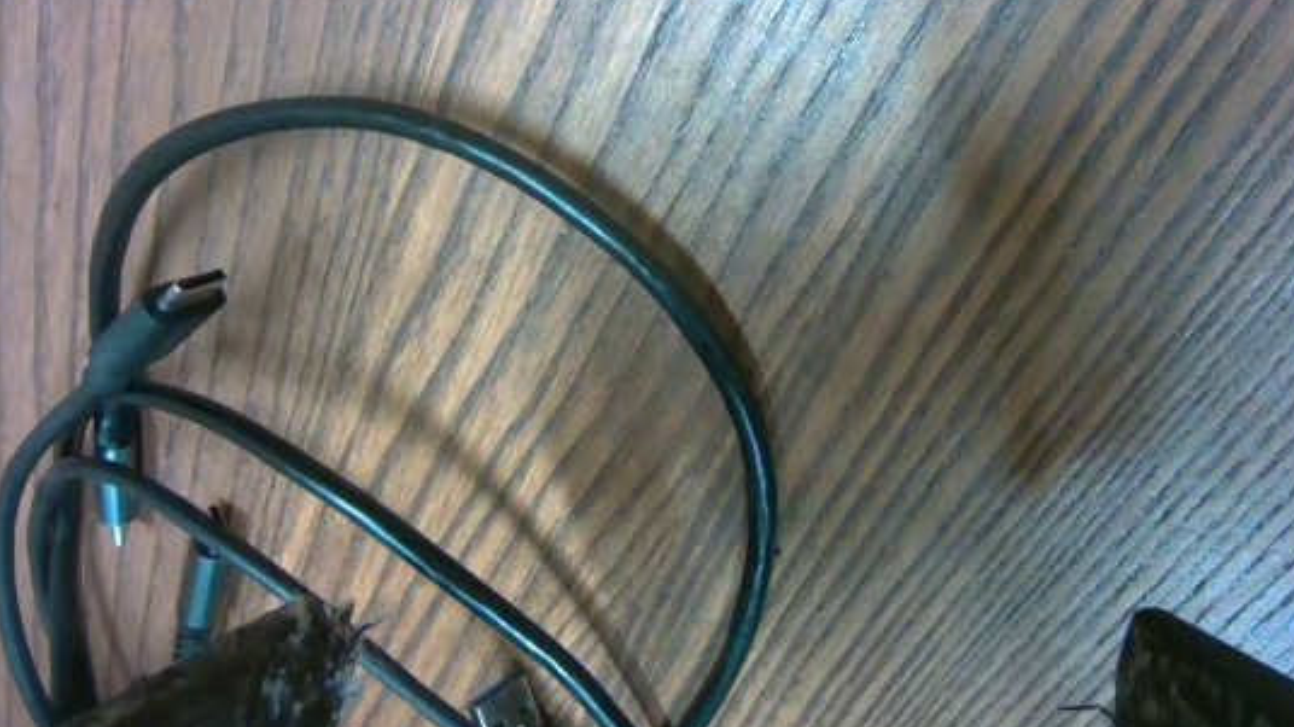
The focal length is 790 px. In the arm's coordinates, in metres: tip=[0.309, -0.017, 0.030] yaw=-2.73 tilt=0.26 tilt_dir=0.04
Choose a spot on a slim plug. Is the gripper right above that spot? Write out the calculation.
Slim plug: at (182, 303)
Where the gripper would land: (801, 489)
Gap right in the image ≈ -0.101 m
Gap up in the image ≈ 0.030 m
Image right, in the arm's axes = (cos(yaw), sin(yaw)) = (cos(-2.73), sin(-2.73)) = (-0.916, -0.400)
Image up, in the arm's axes = (-sin(yaw), cos(yaw)) = (0.400, -0.916)
Move = gap right × image right + gap up × image up = -0.101 × (-0.916, -0.400) + 0.030 × (0.400, -0.916) = (0.105, 0.013) m
New position = tip + move = (0.309, -0.017) + (0.105, 0.013) = (0.414, -0.004) m
Distance to move = √(0.105² + 0.013²) = 0.106 m
Lined up (within 0.02 m)? 0.106 ≥ 0.02, so no
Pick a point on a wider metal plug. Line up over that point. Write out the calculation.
Wider metal plug: at (513, 718)
Where the gripper would land: (801, 489)
Gap right in the image ≈ -0.059 m
Gap up in the image ≈ -0.062 m
Image right, in the arm's axes = (cos(yaw), sin(yaw)) = (cos(-2.73), sin(-2.73)) = (-0.916, -0.400)
Image up, in the arm's axes = (-sin(yaw), cos(yaw)) = (0.400, -0.916)
Move = gap right × image right + gap up × image up = -0.059 × (-0.916, -0.400) + (-0.062) × (0.400, -0.916) = (0.029, 0.080) m
New position = tip + move = (0.309, -0.017) + (0.029, 0.080) = (0.338, 0.063) m
Distance to move = √(0.029² + 0.080²) = 0.085 m
Lined up already (within 0.02 m)? 0.085 ≥ 0.02, so no
